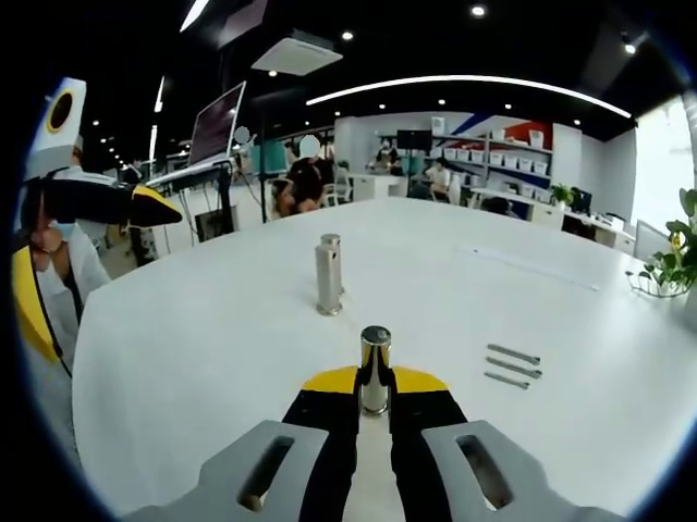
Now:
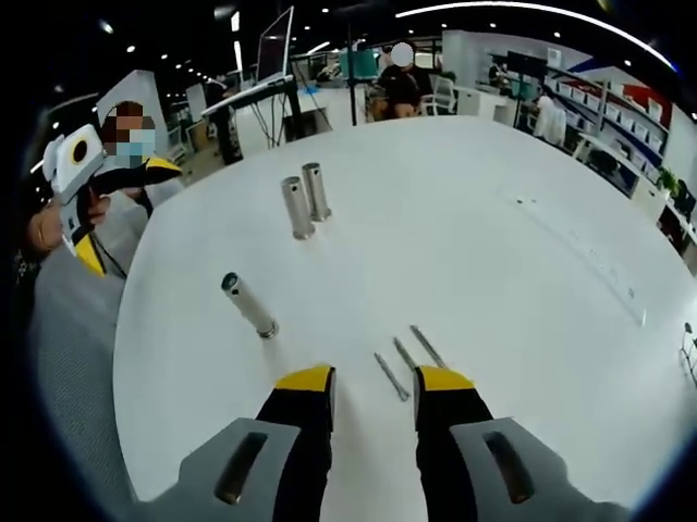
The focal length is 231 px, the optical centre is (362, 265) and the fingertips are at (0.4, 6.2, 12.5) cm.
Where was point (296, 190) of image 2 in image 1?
[335, 258]
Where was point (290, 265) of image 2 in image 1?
[335, 340]
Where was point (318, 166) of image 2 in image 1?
[339, 237]
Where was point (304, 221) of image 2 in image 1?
[334, 295]
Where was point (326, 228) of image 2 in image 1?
[347, 303]
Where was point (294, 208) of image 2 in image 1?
[327, 279]
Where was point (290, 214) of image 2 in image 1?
[319, 287]
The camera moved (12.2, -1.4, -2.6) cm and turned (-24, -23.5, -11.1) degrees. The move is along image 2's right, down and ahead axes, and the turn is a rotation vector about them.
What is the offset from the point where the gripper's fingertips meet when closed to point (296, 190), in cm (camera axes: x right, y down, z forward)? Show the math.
Match in image 1: (335, 258)
Lens distortion: small
Without the rotation = (335, 258) rotated by (24, 23.5, 11.1) degrees = (448, 154)
Shift in x = 448 - 296 = 152 px
Pixels from centre = 448 - 362 = 86 px
Depth = (focal length * move right - pixels from centre * move ahead) / shift = (231 * 12.2 - 86 * (-2.6)) / 152 = (2818.2 - (-223.6)) / 152 = 3041.8 / 152 = 20.0 cm
Right of the camera ~ -6.1 cm
Down from the camera ~ -7.0 cm
From the fingertips = (right, down, depth) - fingertips = (-6.1, -7.0, 20.0) - (0.4, 6.2, 12.5) = (-6.5, -13.2, 7.5) cm
Between the fingers? no
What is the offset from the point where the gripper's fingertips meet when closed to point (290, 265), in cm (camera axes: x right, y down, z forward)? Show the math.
Match in image 1: (335, 340)
Lens distortion: small
Without the rotation = (335, 340) rotated by (24, 23.5, 11.1) degrees = (427, 244)
Shift in x = 427 - 290 = 137 px
Pixels from centre = 427 - 362 = 65 px
Depth = (focal length * move right - pixels from centre * move ahead) / shift = (231 * 12.2 - 65 * (-2.6)) / 137 = (2818.2 - (-169)) / 137 = 2987.2 / 137 = 21.8 cm
Right of the camera ~ -7.1 cm
Down from the camera ~ 0.0 cm
From the fingertips = (right, down, depth) - fingertips = (-7.1, 0.0, 21.8) - (0.4, 6.2, 12.5) = (-7.5, -6.2, 9.3) cm
Between the fingers? no
